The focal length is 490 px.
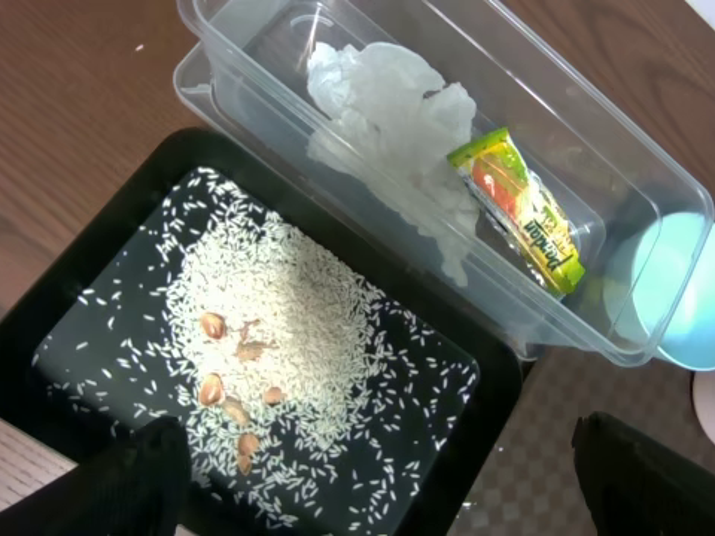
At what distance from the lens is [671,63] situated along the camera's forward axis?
1.478ft

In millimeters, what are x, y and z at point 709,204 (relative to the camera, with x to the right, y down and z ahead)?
(222, -40, 293)

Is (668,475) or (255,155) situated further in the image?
(255,155)

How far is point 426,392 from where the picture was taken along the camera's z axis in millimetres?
337

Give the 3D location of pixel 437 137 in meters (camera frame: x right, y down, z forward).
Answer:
(0.056, -0.092, 0.340)

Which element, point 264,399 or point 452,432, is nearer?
point 264,399

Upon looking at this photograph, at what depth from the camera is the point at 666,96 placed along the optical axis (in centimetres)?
44.3

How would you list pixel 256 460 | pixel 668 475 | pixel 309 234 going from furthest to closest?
pixel 309 234 > pixel 256 460 > pixel 668 475

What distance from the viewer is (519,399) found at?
0.35 m

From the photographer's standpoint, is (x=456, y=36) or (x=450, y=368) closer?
(x=456, y=36)

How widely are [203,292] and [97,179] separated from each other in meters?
0.10

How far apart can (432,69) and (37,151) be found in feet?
0.87

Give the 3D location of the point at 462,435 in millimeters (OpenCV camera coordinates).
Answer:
(74, 117, 335)

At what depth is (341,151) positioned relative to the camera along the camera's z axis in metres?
0.26

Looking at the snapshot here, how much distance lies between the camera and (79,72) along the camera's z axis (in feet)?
1.04

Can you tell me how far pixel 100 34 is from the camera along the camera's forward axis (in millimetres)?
325

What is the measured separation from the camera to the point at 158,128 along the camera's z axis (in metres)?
0.32

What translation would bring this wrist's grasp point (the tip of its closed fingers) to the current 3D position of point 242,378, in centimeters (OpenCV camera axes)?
(-7.6, 3.6, 21.4)

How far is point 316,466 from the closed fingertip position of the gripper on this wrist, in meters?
0.24

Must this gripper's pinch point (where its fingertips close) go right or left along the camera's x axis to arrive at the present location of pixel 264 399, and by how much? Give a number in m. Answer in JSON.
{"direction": "left", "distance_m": 0.062}

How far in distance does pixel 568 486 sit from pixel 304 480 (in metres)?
0.20

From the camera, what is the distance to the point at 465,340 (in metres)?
0.34

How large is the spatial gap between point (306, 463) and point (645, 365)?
0.934ft

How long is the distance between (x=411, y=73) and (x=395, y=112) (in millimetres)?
31

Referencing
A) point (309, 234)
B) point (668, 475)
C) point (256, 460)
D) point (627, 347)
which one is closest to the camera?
point (668, 475)

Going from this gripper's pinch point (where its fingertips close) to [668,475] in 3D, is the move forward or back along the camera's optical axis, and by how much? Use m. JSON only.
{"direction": "back", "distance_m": 0.031}

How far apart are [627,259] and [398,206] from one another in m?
0.18
